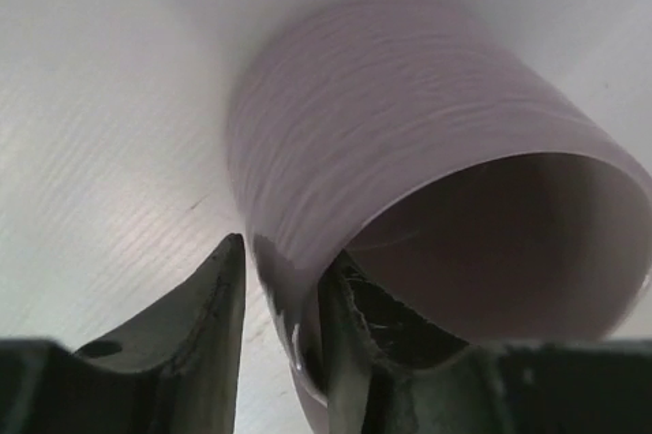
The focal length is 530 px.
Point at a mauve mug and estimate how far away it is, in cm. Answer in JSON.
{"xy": [397, 141], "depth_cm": 10.8}
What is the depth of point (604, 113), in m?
0.21
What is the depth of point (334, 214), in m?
0.11
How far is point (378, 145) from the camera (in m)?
0.11
